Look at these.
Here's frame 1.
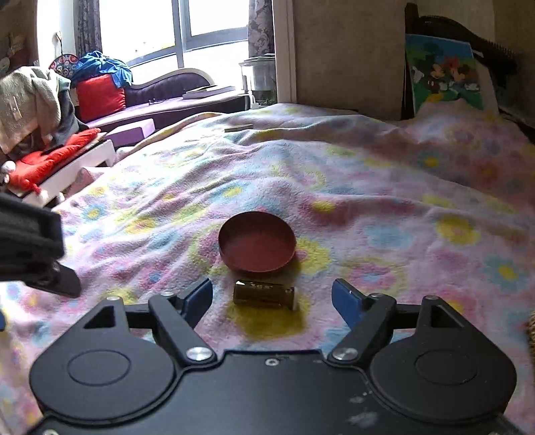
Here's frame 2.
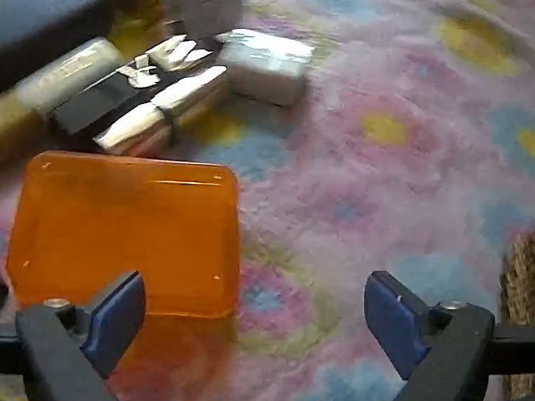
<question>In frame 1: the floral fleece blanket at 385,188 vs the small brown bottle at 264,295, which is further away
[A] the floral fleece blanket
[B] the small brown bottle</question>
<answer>A</answer>
